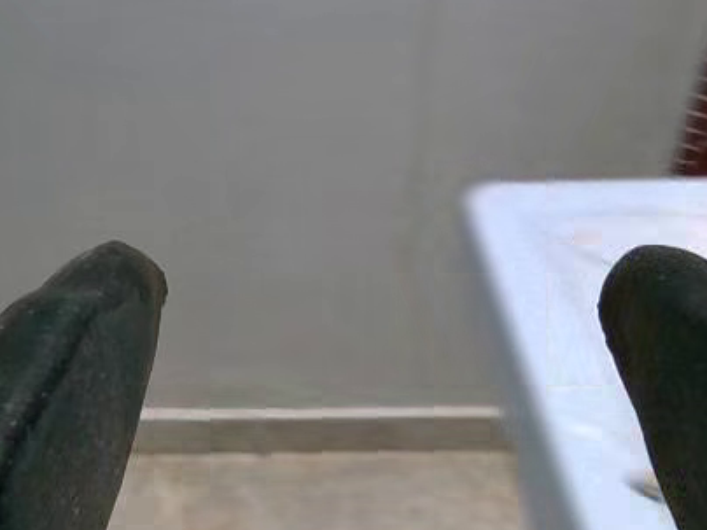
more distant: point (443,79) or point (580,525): point (443,79)
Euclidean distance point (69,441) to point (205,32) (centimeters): 76.3
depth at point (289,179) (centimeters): 86.4
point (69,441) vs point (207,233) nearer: point (69,441)
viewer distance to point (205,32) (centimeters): 76.6
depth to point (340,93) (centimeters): 81.2
